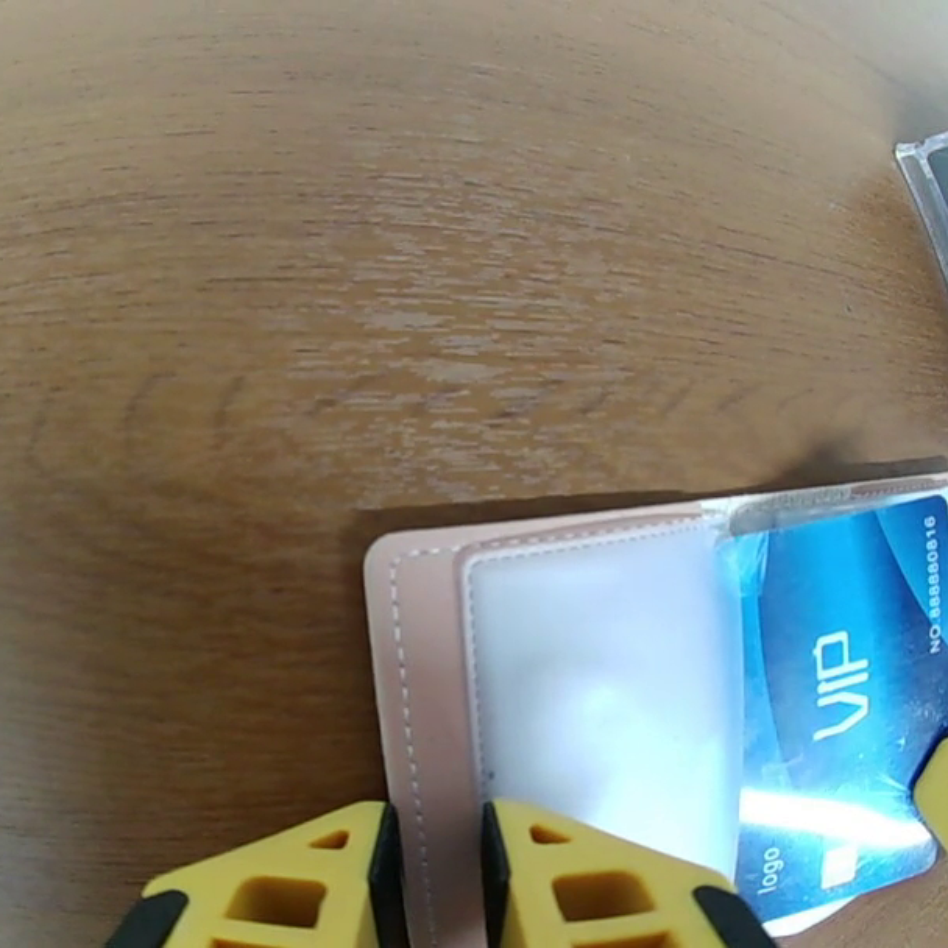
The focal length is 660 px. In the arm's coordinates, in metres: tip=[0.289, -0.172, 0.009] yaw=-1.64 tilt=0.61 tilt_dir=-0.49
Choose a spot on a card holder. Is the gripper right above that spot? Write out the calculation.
Card holder: at (540, 655)
Going straight down, the gripper lands at: (468, 812)
Offset right in the image ≈ 0.010 m
Offset up in the image ≈ 0.025 m
Image right, in the arm's axes = (cos(yaw), sin(yaw)) = (cos(-1.64), sin(-1.64)) = (-0.069, -0.998)
Image up, in the arm's axes = (-sin(yaw), cos(yaw)) = (0.998, -0.069)
Move = offset right × image right + offset up × image up = 0.010 × (-0.069, -0.998) + 0.025 × (0.998, -0.069) = (0.024, -0.012) m
New position = tip + move = (0.289, -0.172) + (0.024, -0.012) = (0.313, -0.184) m
Length of the move = √(0.024² + (-0.012)²) = 0.027 m
Lined up (within 0.02 m)? 0.027 ≥ 0.02, so no
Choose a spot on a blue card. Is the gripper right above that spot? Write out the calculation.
Blue card: at (852, 671)
Going straight down, the gripper lands at: (468, 812)
Offset right in the image ≈ 0.067 m
Offset up in the image ≈ 0.017 m
Image right, in the arm's axes = (cos(yaw), sin(yaw)) = (cos(-1.64), sin(-1.64)) = (-0.069, -0.998)
Image up, in the arm's axes = (-sin(yaw), cos(yaw)) = (0.998, -0.069)
Move = offset right × image right + offset up × image up = 0.067 × (-0.069, -0.998) + 0.017 × (0.998, -0.069) = (0.012, -0.068) m
New position = tip + move = (0.289, -0.172) + (0.012, -0.068) = (0.301, -0.240) m
Length of the move = √(0.012² + (-0.068)²) = 0.069 m
Lined up (within 0.02 m)? 0.069 ≥ 0.02, so no
